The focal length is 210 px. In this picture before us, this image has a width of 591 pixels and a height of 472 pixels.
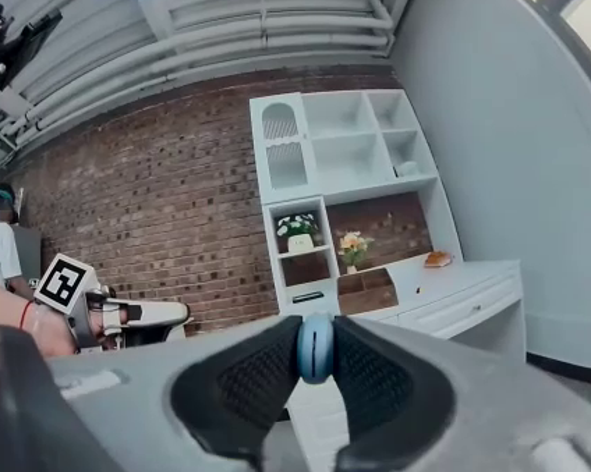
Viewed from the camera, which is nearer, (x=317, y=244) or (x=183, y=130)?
(x=317, y=244)

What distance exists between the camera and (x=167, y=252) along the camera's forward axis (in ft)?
4.188

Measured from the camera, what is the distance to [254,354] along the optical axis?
76 millimetres

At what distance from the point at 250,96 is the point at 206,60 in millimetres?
472

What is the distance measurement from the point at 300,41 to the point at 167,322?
71.76 inches

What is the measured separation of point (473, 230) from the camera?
1085mm

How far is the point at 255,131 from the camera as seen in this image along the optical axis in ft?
3.392

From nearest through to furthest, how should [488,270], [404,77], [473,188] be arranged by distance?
[488,270] → [473,188] → [404,77]

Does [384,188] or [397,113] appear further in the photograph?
[397,113]

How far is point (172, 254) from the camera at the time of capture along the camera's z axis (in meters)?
1.275

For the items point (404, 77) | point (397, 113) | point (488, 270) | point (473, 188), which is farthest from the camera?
point (404, 77)

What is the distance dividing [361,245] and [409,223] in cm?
52.6

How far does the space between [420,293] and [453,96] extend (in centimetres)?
125.2

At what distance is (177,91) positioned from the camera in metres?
1.424

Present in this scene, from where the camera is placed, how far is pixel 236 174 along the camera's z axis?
133.7 cm

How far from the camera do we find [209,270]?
126.8 centimetres

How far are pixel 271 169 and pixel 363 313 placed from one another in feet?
2.534

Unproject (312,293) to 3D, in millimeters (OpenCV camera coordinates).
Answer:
(89, 304, 1103)

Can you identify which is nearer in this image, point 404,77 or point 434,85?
point 434,85

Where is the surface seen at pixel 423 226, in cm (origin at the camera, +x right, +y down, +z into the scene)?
(88.3, -5.1, 130.3)

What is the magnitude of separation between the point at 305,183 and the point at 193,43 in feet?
4.625

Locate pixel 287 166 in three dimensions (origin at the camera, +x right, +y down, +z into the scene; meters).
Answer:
(-0.042, -0.348, 1.015)

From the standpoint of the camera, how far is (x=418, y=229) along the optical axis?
130.1 cm
